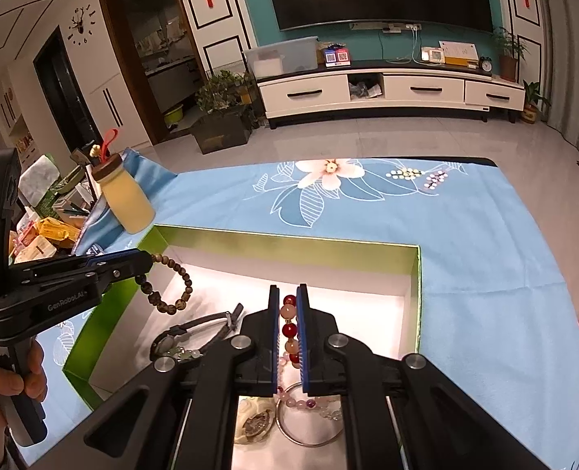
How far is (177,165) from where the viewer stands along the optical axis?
5.672 ft

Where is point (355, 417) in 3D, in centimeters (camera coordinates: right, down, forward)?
(1.5, 4.3, 4.6)

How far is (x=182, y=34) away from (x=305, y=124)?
9.725ft

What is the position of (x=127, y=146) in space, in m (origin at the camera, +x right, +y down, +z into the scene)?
(-1.905, -1.025, 2.370)

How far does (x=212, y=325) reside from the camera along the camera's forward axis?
0.786 ft

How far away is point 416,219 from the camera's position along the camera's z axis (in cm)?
28.1

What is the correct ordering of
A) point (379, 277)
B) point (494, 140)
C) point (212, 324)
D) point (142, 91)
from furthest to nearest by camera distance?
point (142, 91) → point (494, 140) → point (212, 324) → point (379, 277)

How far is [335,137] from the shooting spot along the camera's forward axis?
1458 millimetres

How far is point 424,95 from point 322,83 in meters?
0.705

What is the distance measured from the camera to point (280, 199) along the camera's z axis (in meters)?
0.366

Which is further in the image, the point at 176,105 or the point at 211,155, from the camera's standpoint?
the point at 176,105

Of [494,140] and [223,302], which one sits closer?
[223,302]

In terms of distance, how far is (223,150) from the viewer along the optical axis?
66.26 inches

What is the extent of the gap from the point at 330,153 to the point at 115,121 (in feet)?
8.065

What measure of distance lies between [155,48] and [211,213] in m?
4.182

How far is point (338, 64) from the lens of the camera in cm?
135.2

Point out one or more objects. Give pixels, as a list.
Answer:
- bangle (308,420)

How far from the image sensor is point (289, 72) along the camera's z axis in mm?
1420
